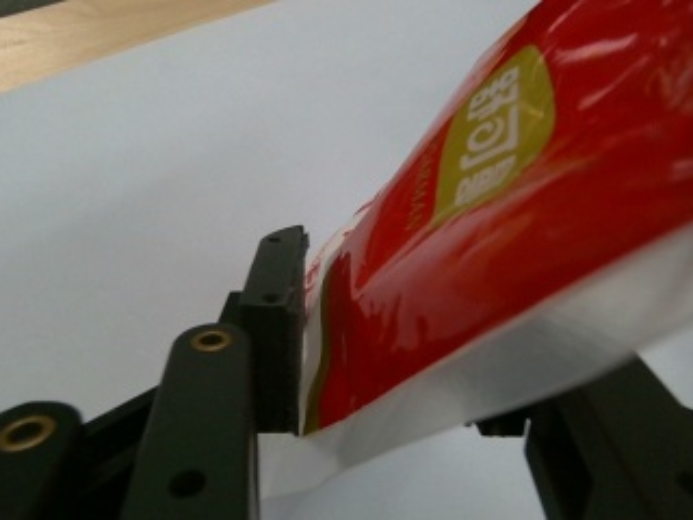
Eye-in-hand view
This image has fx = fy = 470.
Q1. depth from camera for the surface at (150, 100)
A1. 0.272 m

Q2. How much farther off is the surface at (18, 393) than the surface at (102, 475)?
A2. 0.113 m

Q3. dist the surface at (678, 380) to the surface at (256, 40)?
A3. 0.348 m

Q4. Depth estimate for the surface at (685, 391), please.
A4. 0.280 m

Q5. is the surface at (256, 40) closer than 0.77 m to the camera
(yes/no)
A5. Yes

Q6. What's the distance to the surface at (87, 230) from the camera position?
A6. 0.218 m

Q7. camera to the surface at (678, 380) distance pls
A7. 0.284 m

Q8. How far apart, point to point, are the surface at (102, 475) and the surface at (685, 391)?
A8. 0.320 m

